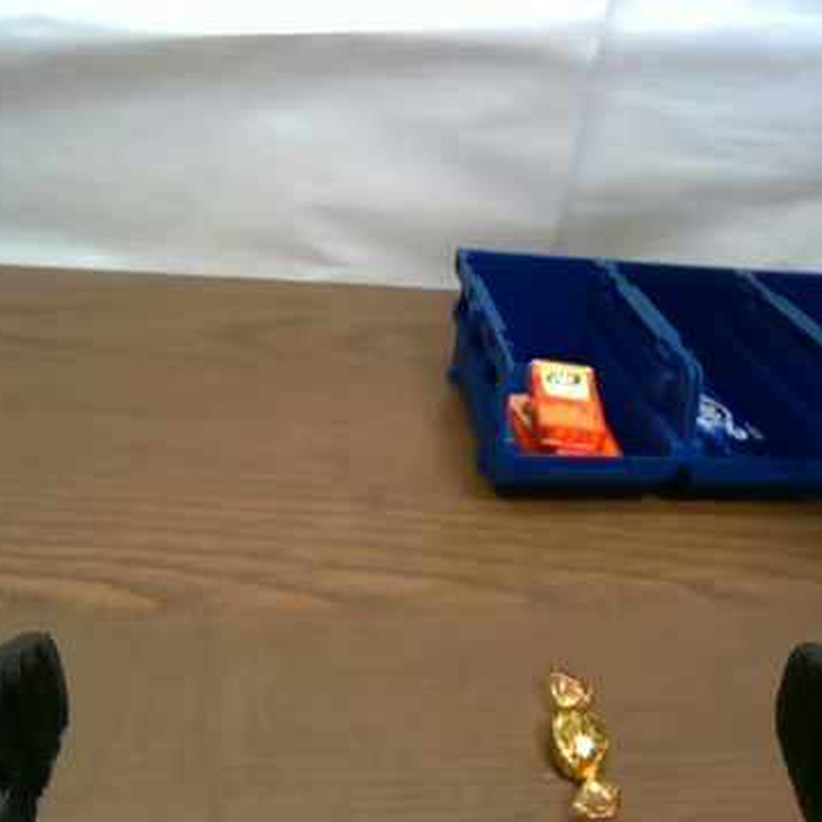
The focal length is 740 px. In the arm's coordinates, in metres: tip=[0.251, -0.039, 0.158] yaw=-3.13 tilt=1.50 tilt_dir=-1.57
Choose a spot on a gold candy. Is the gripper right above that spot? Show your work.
Gold candy: pixel (581, 743)
Where the gripper would land: below the image
Offset right in the image ~ 0.075 m
Offset up in the image ~ 0.107 m
Image right, in the arm's axes = (cos(yaw), sin(yaw)) = (cos(-3.13), sin(-3.13)) = (-1.000, -0.012)
Image up, in the arm's axes = (-sin(yaw), cos(yaw)) = (0.012, -1.000)
Move = offset right * image right + offset up * image up = 0.075 * (-1.000, -0.012) + 0.107 * (0.012, -1.000) = (-0.074, -0.108) m
Target = tip + move = (0.251, -0.039) + (-0.074, -0.108) = (0.177, -0.147) m
Distance to move = sqrt((-0.074)**2 + (-0.108)**2) = 0.131 m
Lined up (within 0.02 m)? 0.131 >= 0.02, so no
